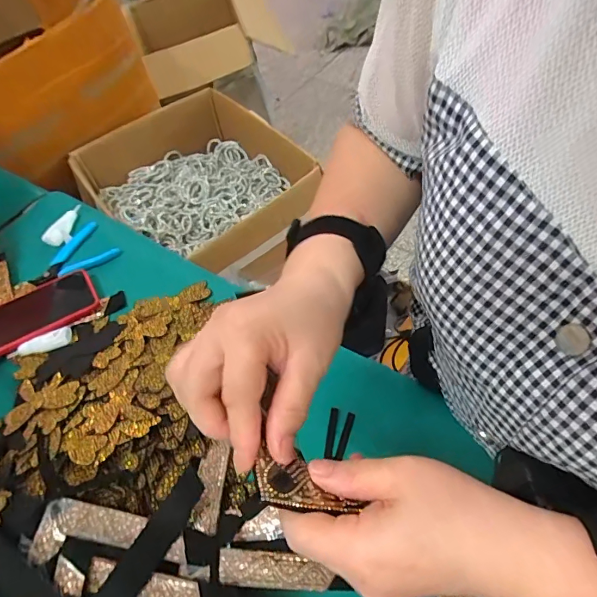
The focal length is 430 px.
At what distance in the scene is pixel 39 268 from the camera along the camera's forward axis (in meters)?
0.659

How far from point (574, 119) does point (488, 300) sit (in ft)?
0.275

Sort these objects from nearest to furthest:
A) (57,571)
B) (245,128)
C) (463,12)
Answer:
(463,12), (57,571), (245,128)

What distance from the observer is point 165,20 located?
1.223m

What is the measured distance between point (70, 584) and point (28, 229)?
20.21 inches

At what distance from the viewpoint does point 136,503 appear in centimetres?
42.3

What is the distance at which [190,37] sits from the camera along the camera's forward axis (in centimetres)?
123.2

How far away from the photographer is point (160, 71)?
1160mm

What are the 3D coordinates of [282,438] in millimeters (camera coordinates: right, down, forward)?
(-9, 76, 227)

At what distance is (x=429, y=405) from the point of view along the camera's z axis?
18.48 inches

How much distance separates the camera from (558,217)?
0.182 m

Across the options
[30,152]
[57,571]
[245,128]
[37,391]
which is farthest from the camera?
[245,128]

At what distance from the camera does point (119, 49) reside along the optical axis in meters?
0.893

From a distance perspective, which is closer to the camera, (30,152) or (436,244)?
(436,244)

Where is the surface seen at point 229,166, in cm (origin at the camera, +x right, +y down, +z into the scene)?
(-16.0, -30.9, 105.1)

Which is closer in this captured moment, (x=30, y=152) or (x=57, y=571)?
(x=57, y=571)

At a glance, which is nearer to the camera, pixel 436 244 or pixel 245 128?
pixel 436 244

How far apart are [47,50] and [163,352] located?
609mm

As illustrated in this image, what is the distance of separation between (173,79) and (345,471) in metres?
1.230

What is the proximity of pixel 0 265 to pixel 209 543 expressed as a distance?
0.492 meters

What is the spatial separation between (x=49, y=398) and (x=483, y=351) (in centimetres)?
48.6

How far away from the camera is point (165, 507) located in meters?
0.408

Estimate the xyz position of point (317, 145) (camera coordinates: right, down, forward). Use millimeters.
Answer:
(81, -625, 1811)
